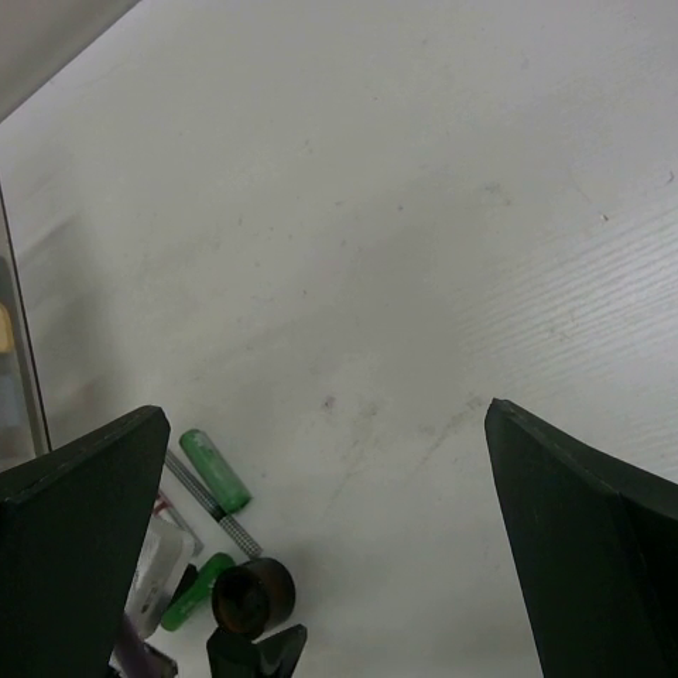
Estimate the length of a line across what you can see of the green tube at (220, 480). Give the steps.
Actual size ≈ 6.9 cm
Endpoints: (185, 432), (241, 508)
Size in the image = √((241 - 185)² + (508 - 432)²) = 94 px
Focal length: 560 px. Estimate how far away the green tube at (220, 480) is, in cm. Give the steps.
Distance = focal length × actual size / size in the image = 560 × 6.9 / 94 = 41.1 cm
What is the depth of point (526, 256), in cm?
32.3
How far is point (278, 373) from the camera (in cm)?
39.0
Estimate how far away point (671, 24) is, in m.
0.304
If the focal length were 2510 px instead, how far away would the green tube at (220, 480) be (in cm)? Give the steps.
Distance = focal length × actual size / size in the image = 2510 × 6.9 / 94 = 184.2 cm
